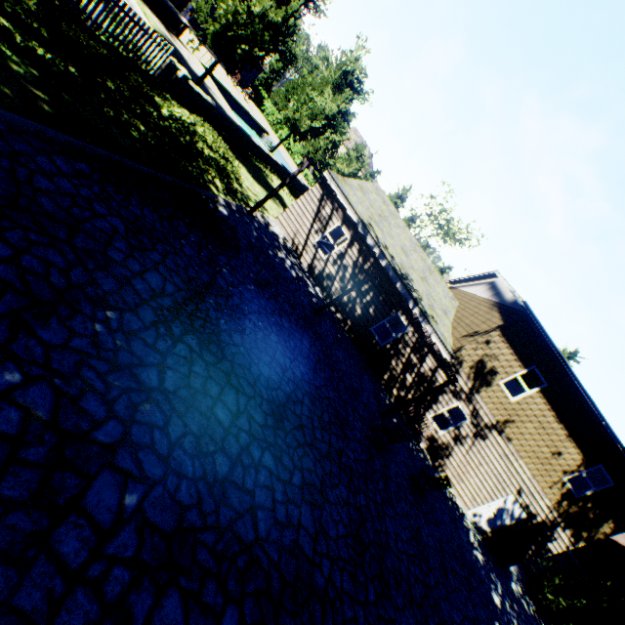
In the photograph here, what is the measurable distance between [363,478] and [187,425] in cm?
548

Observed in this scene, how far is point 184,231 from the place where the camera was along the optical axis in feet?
24.4

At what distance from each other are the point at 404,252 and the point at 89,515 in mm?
19041

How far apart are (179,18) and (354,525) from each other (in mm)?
29082

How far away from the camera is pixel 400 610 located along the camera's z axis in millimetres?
6246

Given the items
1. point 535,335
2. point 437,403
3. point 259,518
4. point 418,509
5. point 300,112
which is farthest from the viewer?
point 300,112

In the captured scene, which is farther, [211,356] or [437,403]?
[437,403]

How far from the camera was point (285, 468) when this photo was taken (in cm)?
573

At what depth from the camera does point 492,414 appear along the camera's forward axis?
14148mm

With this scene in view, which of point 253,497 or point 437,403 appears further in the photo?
point 437,403

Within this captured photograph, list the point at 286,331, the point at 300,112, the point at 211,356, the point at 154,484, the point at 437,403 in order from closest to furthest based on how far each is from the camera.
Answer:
the point at 154,484, the point at 211,356, the point at 286,331, the point at 437,403, the point at 300,112

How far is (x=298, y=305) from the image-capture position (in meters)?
11.4

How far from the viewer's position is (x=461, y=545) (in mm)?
11664

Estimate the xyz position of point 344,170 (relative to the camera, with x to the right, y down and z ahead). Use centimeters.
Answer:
(355, -1587, 3491)

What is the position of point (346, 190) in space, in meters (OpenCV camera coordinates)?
(1.59, -5.75, 14.79)

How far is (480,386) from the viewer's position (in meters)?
14.1

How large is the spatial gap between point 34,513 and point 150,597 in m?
1.36

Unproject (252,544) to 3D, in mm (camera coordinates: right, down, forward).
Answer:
(-820, 3166, 4266)

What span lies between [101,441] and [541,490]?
17794mm

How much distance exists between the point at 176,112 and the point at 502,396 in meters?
17.9

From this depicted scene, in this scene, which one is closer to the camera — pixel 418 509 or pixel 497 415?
pixel 418 509

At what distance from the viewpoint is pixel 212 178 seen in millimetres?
11125

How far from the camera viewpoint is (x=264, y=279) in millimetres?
9984
